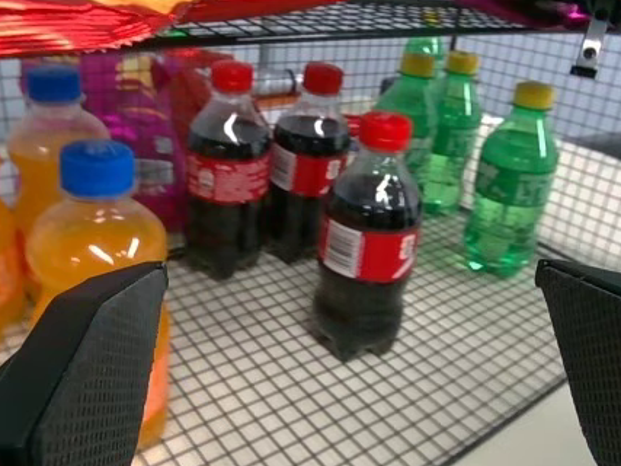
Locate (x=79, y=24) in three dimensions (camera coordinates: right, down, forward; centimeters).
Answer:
(-6.2, -5.6, 15.0)

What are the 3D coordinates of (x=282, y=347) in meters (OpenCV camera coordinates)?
(-0.018, 0.074, 0.370)

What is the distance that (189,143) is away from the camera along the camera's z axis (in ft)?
1.236

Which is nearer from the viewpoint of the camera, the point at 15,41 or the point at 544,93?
the point at 15,41

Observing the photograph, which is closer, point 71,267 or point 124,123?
point 71,267

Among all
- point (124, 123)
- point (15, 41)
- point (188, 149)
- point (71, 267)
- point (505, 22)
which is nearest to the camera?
point (15, 41)

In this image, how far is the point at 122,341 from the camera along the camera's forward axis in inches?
3.21

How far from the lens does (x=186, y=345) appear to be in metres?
0.359

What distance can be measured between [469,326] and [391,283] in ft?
0.350

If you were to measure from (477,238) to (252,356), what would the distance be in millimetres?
212

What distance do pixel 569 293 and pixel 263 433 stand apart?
24.5 centimetres

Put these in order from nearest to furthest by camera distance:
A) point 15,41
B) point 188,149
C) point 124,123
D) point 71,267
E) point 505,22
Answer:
point 15,41, point 71,267, point 505,22, point 188,149, point 124,123

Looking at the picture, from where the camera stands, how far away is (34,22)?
0.144m

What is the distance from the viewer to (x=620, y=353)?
0.255 ft

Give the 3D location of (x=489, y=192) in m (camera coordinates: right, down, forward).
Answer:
(0.137, -0.030, 0.441)

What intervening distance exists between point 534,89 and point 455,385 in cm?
22.3

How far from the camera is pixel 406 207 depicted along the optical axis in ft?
1.060

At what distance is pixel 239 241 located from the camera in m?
0.404

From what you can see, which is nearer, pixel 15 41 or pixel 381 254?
pixel 15 41

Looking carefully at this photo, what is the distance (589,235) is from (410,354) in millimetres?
282

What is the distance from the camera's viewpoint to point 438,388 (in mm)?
353

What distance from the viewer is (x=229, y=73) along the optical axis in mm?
361

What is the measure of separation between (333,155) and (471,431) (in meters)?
0.200
